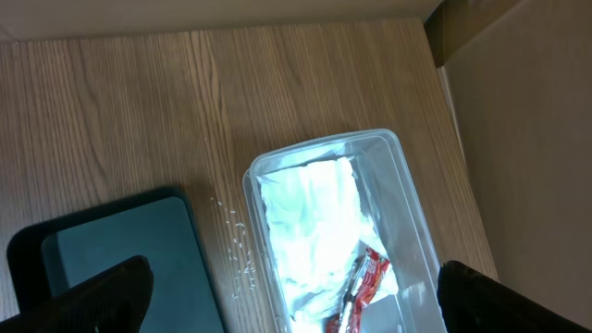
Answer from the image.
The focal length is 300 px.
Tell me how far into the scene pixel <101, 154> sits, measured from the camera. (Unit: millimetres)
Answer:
381 mm
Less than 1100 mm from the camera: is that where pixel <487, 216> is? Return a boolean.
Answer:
true
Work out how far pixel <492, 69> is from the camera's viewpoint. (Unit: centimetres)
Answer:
46.7 cm
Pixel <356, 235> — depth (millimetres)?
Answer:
419 mm
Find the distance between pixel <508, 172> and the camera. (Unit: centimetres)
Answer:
45.8 cm
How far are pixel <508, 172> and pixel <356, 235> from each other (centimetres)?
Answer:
26.0 cm
